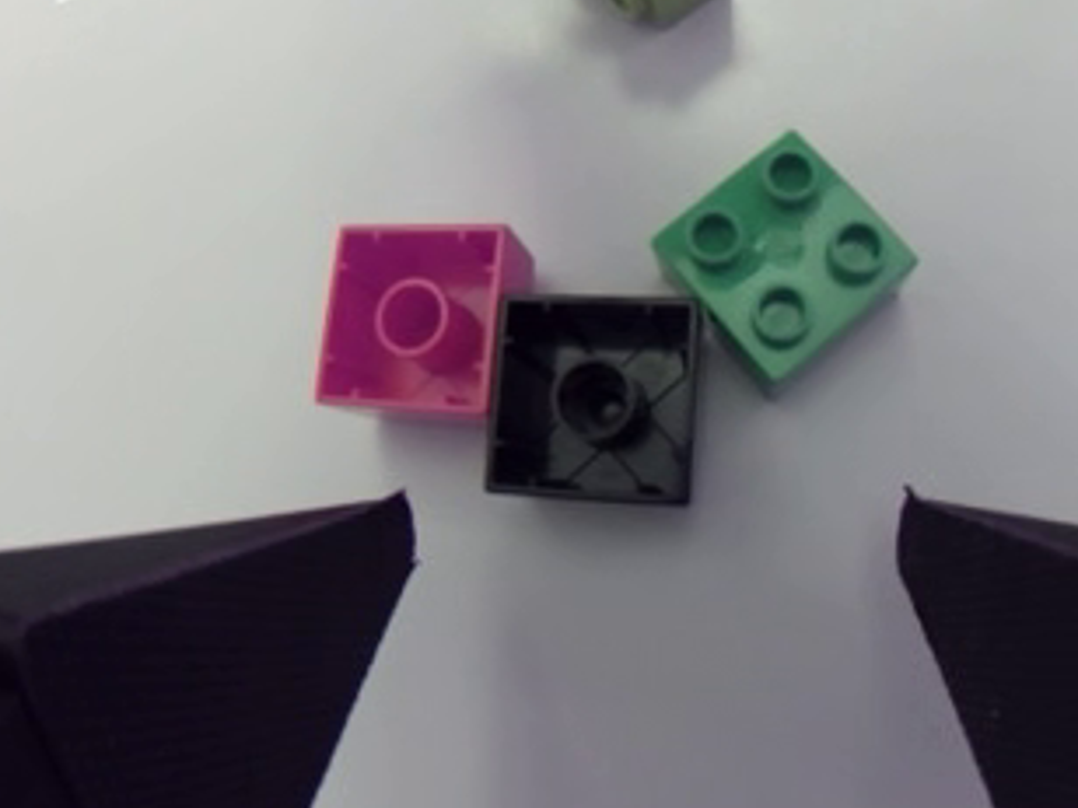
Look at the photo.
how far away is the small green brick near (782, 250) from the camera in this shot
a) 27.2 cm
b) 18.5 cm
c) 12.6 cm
c)
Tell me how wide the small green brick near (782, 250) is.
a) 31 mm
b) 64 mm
a)
